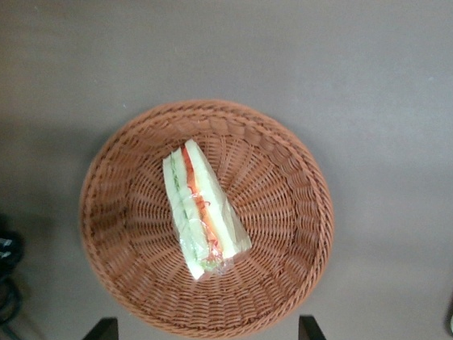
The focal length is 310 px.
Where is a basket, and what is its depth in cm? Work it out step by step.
Position in the image: (115, 242)
Edges: (80, 229), (333, 211)
Apparent size = √((333 − 80)² + (229 − 211)²) = 254 px
True size ≈ 28.9 cm
Distance = focal length × true size ÷ apparent size = 310 × 28.9 ÷ 254 = 35.3 cm
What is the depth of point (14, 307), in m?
0.433
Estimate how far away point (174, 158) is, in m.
0.354
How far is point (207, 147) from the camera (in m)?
0.377
